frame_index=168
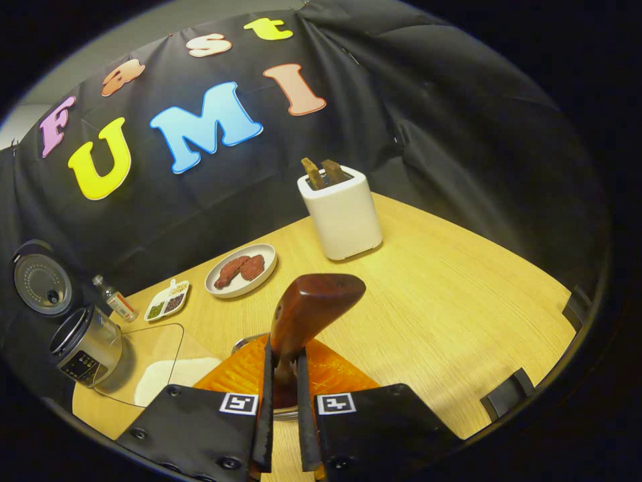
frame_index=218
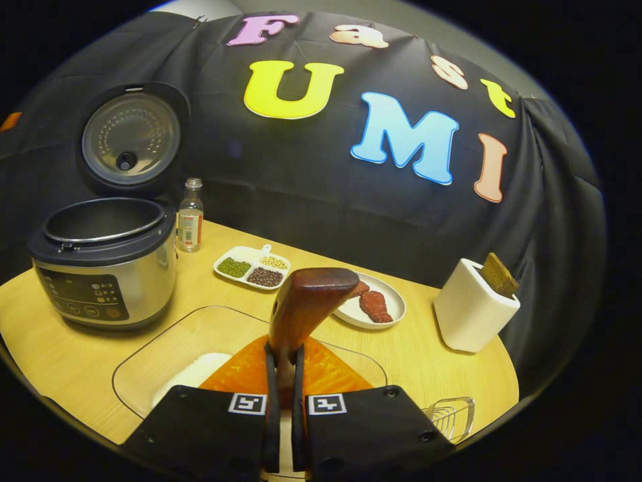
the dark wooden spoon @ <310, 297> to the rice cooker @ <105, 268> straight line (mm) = 234
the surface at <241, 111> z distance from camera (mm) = 614
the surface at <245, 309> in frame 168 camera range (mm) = 393
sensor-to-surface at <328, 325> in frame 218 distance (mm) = 375
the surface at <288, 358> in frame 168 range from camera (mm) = 102
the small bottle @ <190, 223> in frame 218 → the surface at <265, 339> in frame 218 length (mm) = 446
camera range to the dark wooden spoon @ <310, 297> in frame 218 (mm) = 79
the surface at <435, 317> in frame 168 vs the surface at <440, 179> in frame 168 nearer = surface at <435, 317> in frame 168
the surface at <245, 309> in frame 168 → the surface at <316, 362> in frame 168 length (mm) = 342
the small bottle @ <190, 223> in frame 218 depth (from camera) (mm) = 445
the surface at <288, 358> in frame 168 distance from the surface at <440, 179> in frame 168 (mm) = 919
